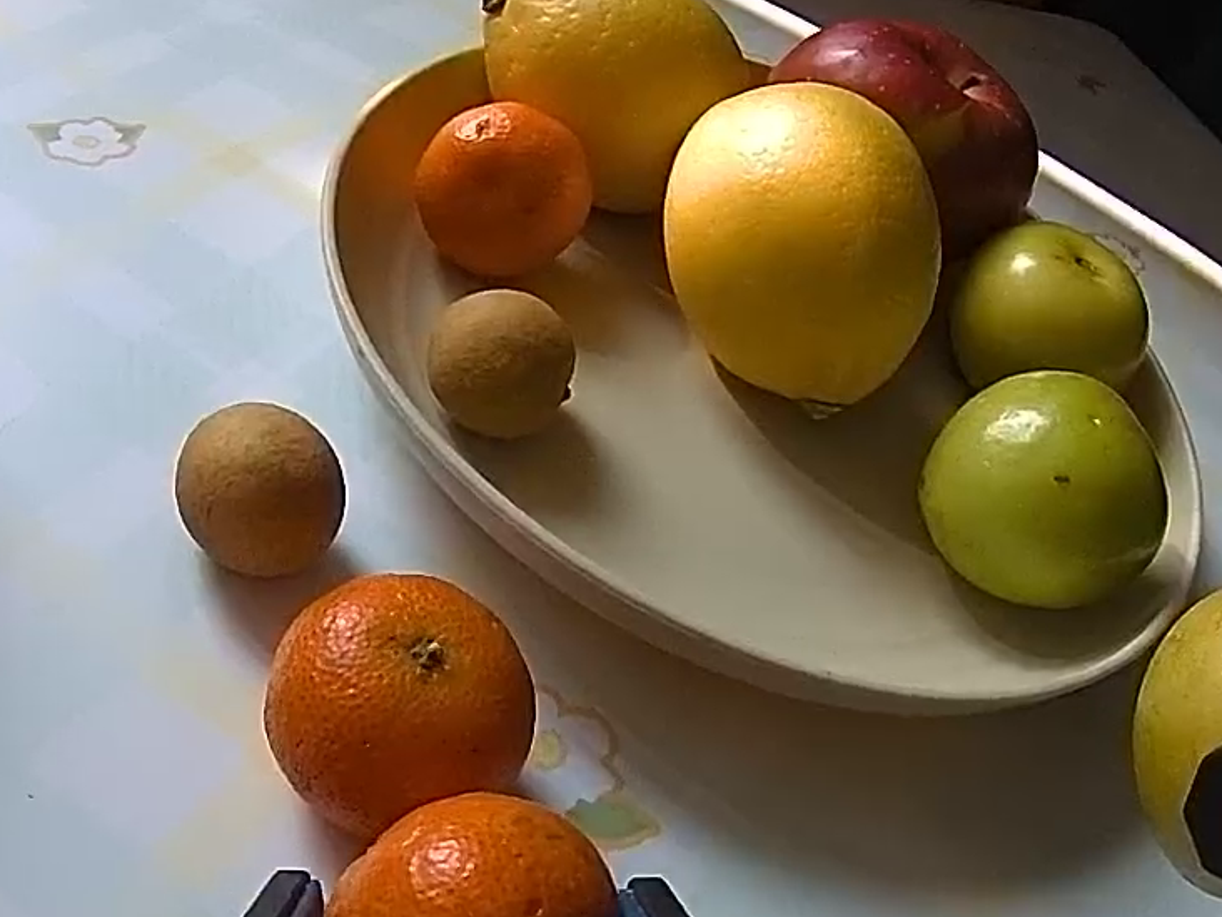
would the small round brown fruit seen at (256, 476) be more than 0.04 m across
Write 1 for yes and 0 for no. 0
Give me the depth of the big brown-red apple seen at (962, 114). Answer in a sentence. Seen from the camera, the big brown-red apple seen at (962, 114) lies at a depth of 0.240 m.
